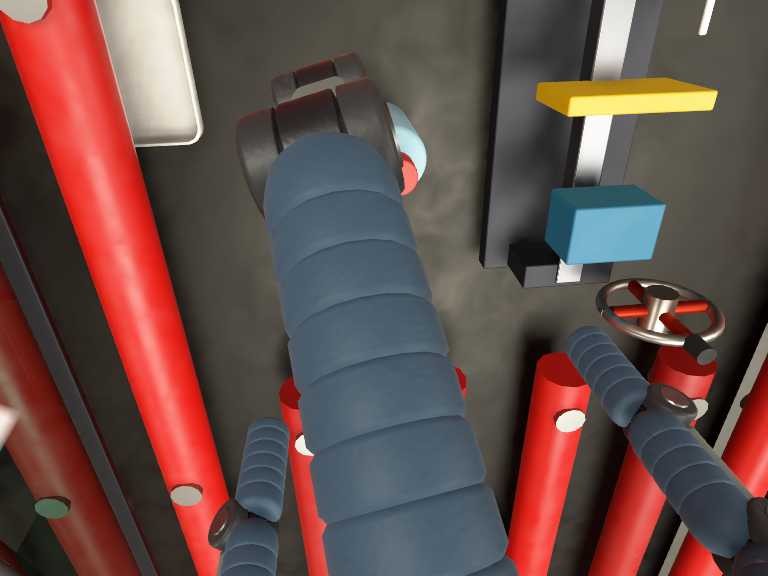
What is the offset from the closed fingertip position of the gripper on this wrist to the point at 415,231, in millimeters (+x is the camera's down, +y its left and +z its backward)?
(-71, -30, -390)

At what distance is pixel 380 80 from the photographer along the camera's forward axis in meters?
0.483

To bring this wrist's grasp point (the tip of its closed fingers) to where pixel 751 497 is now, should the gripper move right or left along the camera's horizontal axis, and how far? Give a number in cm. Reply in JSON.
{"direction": "right", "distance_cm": 8.7}

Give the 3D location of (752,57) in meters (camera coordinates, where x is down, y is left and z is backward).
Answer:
(-0.229, -0.366, -0.506)

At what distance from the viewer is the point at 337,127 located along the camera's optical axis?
5.8 centimetres

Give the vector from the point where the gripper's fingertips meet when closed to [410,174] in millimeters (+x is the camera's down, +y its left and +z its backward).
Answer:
(-92, -14, -200)

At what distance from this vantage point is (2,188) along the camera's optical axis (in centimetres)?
49.9

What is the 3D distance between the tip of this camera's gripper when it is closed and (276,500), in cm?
7.4

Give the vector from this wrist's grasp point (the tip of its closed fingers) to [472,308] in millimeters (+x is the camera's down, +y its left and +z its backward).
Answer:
(17, -103, -449)

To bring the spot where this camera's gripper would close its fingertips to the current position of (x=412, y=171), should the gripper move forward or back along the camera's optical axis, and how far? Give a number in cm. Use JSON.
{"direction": "forward", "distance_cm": 19.9}

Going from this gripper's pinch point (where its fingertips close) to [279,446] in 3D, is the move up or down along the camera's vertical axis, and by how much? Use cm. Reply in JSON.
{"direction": "down", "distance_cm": 4.9}

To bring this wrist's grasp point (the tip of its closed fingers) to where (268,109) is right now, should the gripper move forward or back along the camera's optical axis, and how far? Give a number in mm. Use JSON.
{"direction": "back", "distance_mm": 114}

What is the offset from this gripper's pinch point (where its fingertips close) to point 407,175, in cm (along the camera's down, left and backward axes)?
(-9.1, -1.2, -20.0)

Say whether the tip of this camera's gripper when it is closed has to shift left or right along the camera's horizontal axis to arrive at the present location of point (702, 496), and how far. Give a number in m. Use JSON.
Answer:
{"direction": "right", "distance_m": 0.073}

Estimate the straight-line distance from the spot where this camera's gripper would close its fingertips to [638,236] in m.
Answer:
0.318

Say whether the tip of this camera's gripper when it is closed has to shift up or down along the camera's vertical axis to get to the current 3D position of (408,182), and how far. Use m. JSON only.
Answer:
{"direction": "up", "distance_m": 0.086}

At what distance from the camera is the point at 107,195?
42.4 cm

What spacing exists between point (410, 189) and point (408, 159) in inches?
0.86
